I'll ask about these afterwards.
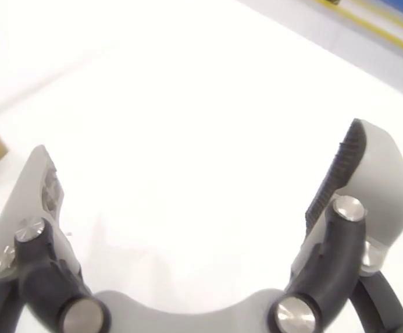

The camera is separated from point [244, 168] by 303 mm.
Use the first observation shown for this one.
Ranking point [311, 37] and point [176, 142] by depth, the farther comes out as point [311, 37].
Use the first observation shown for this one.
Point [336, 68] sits 415 mm from the camera.
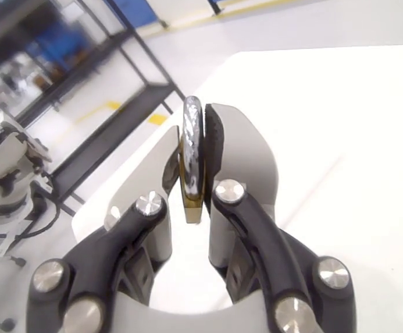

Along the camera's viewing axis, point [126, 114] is 1504 mm out.
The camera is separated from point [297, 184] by 361 mm.
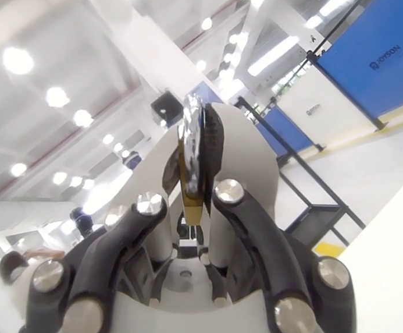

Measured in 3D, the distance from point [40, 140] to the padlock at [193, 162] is 5440 mm.
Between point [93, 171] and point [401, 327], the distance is 6901 mm.
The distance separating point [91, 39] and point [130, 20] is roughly 966 mm.
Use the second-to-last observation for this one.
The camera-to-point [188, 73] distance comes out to 2593 mm.
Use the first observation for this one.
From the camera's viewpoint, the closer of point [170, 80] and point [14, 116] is point [14, 116].
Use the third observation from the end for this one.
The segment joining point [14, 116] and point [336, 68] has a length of 435 mm.
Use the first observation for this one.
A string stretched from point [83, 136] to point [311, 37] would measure 1611 mm.
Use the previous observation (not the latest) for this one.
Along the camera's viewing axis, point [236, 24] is 2648 mm out.
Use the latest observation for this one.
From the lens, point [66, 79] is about 4005 mm away.
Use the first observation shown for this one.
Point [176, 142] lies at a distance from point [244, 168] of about 78 mm.
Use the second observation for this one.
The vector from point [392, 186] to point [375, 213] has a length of 36 mm.
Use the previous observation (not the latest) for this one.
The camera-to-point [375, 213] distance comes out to 286 mm.
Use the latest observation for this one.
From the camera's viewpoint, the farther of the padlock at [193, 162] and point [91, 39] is point [91, 39].
